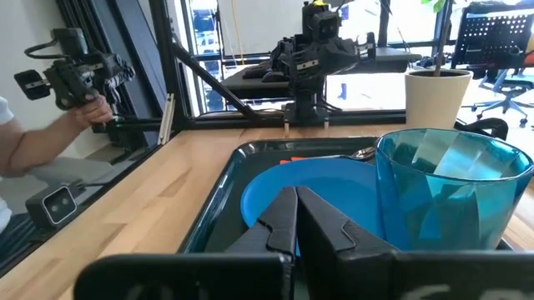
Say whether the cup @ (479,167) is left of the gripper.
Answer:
no
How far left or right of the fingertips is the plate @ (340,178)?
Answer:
9.9 cm to the right
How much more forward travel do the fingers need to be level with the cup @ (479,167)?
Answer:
7.0 cm
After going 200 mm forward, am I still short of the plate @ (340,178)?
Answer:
yes
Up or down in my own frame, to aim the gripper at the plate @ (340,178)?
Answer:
down
